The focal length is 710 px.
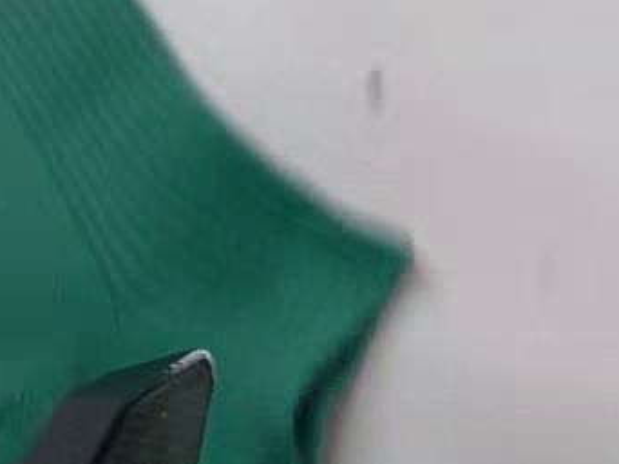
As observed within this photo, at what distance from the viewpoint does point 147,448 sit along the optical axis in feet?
0.254

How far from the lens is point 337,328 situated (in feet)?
0.454

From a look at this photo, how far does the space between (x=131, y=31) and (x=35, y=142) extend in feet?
0.125

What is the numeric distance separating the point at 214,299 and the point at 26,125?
76mm

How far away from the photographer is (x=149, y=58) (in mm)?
190

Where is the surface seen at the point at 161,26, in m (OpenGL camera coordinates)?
(-0.038, 0.054, -0.199)

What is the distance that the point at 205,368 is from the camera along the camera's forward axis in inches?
3.97

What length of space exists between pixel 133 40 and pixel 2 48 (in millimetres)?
36

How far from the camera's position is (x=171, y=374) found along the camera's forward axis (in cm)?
8.8

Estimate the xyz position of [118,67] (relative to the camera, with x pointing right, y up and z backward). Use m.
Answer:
(-0.047, 0.041, -0.190)

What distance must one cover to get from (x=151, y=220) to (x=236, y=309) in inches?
1.25

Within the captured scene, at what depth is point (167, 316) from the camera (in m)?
0.149

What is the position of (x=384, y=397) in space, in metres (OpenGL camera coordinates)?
(0.015, -0.032, -0.136)

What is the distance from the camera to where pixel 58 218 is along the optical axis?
0.558 feet

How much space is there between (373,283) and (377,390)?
21 mm

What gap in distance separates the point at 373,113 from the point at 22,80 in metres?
0.092

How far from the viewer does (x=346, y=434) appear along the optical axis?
0.133 meters

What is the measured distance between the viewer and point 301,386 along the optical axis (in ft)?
0.437
